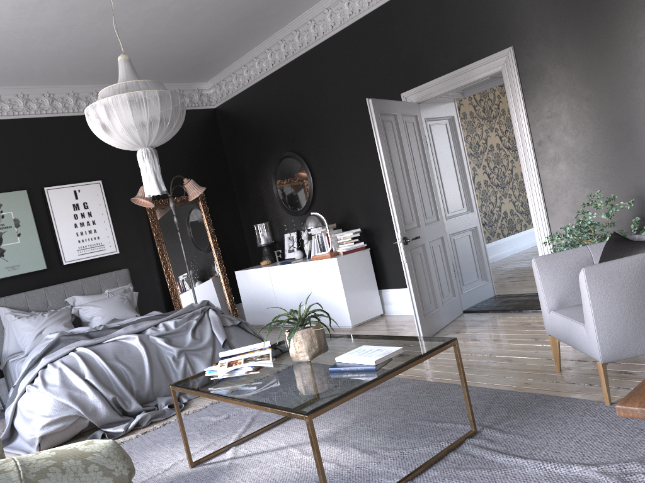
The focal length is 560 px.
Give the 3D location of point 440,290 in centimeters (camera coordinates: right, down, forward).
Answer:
(124, 40, 586)

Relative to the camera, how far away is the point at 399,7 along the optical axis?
5984 millimetres

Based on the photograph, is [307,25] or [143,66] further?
[143,66]

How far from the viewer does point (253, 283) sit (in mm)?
8137

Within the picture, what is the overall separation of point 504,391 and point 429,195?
2.76 m

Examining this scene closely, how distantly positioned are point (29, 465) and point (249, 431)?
111 inches

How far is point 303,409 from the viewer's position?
249 cm

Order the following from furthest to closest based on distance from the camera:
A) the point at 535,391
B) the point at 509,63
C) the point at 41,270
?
1. the point at 41,270
2. the point at 509,63
3. the point at 535,391

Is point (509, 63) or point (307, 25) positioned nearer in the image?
point (509, 63)

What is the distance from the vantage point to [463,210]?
6.51 m

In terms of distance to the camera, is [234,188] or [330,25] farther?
[234,188]

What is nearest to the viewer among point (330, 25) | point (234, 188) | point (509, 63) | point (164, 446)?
point (164, 446)

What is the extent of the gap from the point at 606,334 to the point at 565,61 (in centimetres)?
279

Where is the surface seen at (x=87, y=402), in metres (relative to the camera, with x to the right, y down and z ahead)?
(-1.99, 1.27, 4.73)

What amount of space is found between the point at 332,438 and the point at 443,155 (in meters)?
3.88

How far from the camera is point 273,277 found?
7709 millimetres

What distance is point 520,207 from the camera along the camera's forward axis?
33.9 feet

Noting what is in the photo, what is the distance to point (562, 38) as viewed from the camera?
4786 mm

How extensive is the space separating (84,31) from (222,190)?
3499mm

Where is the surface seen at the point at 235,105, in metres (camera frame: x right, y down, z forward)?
(-1.35, -2.28, 8.68)

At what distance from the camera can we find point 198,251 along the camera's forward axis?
8.60 metres

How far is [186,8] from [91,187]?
2.98 m

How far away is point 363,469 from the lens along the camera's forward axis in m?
3.01
